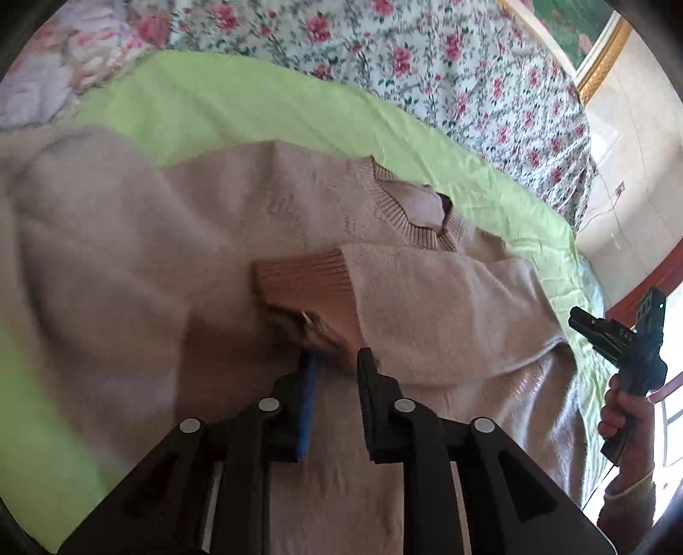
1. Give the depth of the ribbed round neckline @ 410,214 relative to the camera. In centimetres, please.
26.7
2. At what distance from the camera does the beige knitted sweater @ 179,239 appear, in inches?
5.4
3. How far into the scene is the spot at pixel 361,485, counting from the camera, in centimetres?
11.3
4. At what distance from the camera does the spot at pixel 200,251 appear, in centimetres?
14.3
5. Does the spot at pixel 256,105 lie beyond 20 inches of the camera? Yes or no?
No.
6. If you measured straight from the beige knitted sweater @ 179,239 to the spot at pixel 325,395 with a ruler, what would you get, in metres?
0.125
